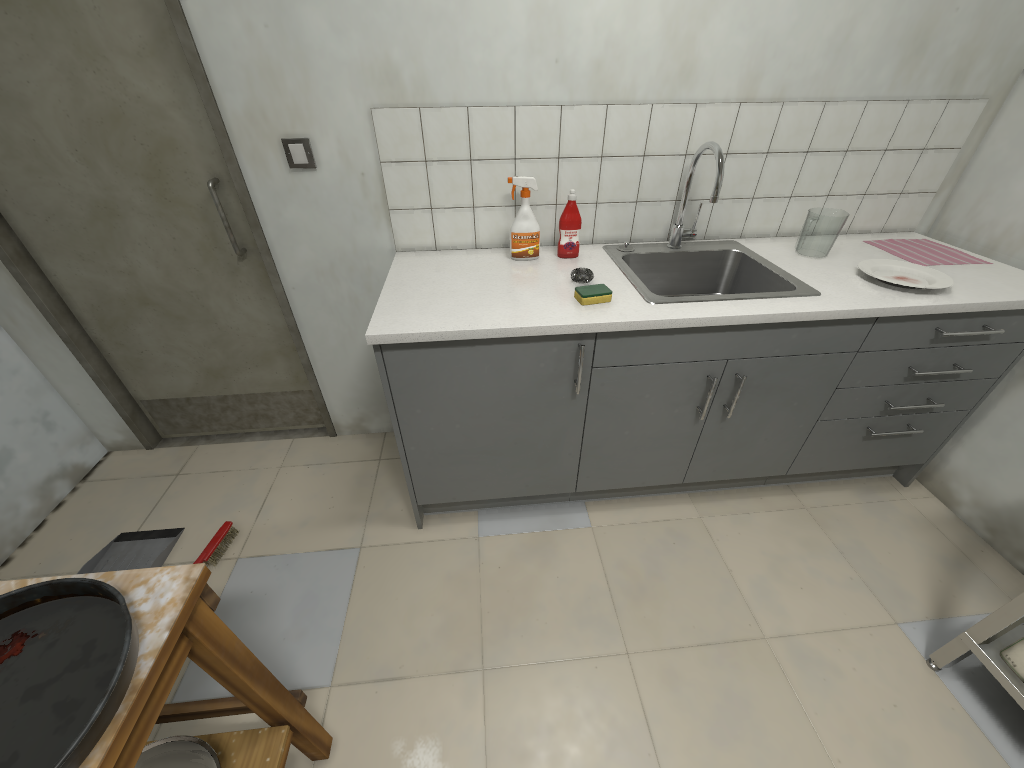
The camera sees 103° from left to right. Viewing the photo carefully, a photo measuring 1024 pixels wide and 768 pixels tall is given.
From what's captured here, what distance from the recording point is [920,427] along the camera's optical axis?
5.092 feet

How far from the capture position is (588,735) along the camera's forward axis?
1.123 metres

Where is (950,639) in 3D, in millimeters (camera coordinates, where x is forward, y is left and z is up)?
(1306, -1389, -809)

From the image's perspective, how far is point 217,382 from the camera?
1.889 m

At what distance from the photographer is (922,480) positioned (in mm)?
1793

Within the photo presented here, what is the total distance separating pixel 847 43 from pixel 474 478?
1858 millimetres

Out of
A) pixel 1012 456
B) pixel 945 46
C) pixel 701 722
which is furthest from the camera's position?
pixel 1012 456

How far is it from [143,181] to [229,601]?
57.40 inches

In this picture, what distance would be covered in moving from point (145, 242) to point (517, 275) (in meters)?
1.374

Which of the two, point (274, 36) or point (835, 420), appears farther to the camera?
point (835, 420)

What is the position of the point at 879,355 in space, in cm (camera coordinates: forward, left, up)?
(131.8, -117.4, 9.1)

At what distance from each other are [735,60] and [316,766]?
2365mm

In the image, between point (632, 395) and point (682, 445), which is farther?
point (682, 445)

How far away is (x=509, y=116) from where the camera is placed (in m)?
1.324

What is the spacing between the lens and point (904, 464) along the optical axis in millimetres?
1683

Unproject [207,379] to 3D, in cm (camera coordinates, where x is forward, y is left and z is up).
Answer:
(187.5, 138.4, 2.0)

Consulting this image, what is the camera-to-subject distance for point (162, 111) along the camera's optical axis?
50.66 inches

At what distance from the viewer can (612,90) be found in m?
1.314

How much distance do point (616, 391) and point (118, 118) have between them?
1776mm

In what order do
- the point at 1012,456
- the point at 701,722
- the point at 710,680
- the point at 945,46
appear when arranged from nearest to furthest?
the point at 701,722 → the point at 710,680 → the point at 945,46 → the point at 1012,456

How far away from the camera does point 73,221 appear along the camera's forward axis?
1445 mm

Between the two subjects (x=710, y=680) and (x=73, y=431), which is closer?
(x=710, y=680)

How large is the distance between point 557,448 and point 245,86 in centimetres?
147.3
